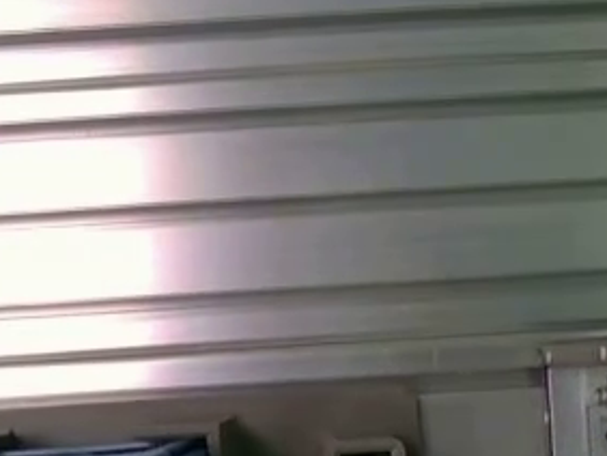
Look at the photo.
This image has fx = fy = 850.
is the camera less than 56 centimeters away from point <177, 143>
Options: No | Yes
Yes
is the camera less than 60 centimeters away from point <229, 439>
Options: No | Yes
Yes
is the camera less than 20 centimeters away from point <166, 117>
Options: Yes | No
No
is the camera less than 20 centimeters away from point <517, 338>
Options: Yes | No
No
